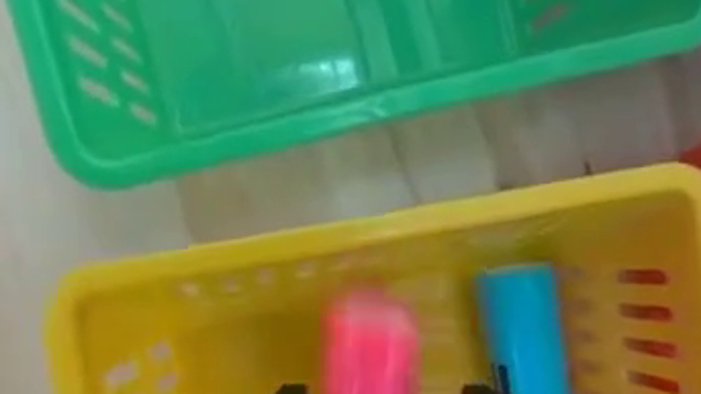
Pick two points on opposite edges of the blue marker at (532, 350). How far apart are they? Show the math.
Real size: about 1.7 cm
Opposite edges: (489, 356), (564, 346)
Size in pixels = sqrt((564 - 489)^2 + (356 - 346)^2) = 76 px
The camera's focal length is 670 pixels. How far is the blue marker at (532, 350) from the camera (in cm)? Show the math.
Distance from the camera = focal length * real size / size in pixels = 670 * 1.7 / 76 = 15.0 cm
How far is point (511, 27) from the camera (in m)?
0.16
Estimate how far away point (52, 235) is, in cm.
15.8
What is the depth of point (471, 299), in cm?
16.2
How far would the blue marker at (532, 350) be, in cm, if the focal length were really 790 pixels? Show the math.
Distance from the camera = focal length * real size / size in pixels = 790 * 1.7 / 76 = 17.7 cm
